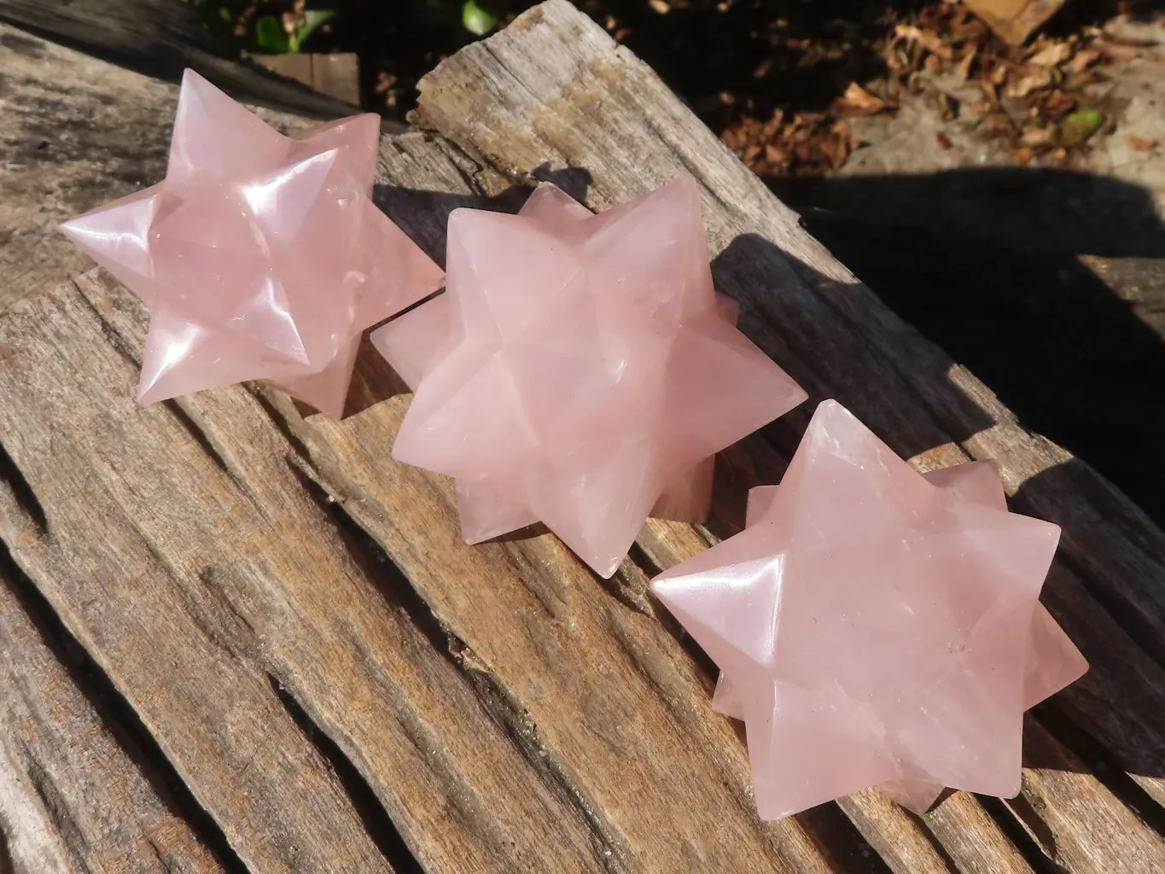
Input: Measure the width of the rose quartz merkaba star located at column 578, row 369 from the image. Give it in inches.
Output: approximately 2.2 in
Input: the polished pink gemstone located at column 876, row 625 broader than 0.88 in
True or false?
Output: true
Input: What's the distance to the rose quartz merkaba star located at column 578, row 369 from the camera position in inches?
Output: approximately 7.1 in
